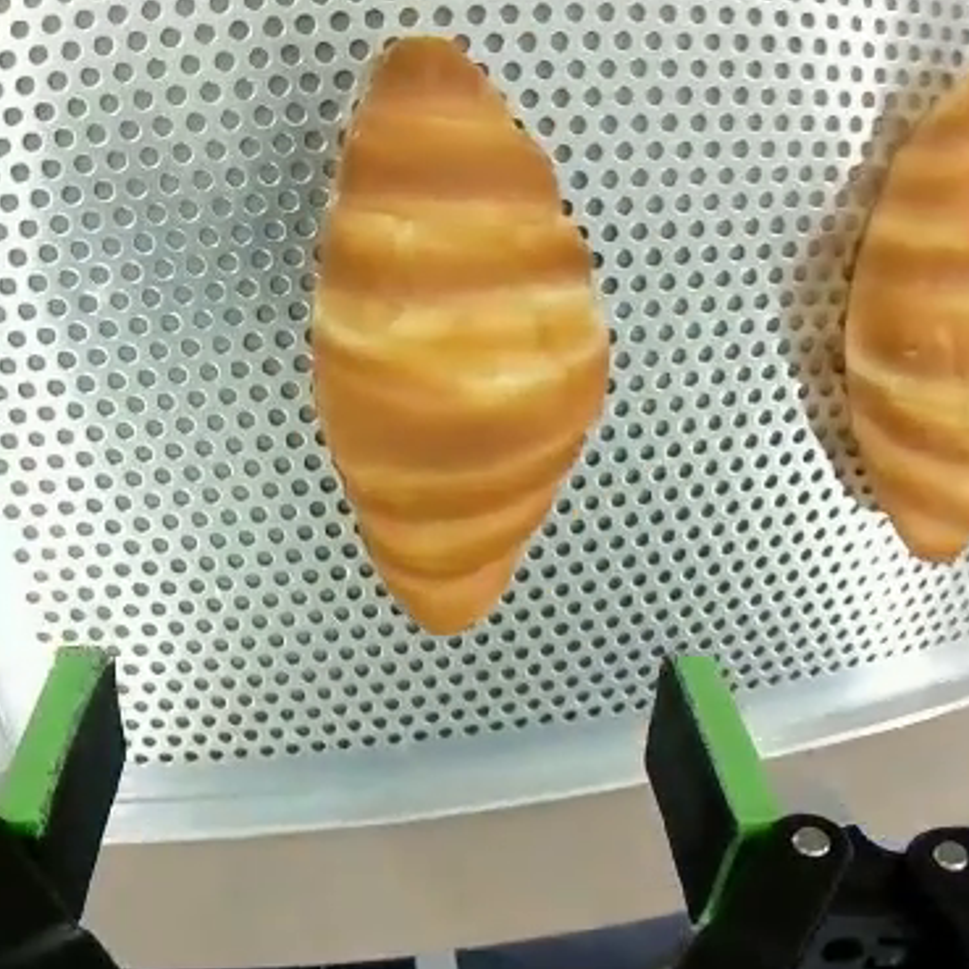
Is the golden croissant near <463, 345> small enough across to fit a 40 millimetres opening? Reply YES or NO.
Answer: NO
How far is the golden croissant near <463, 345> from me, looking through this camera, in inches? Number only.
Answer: 7.7
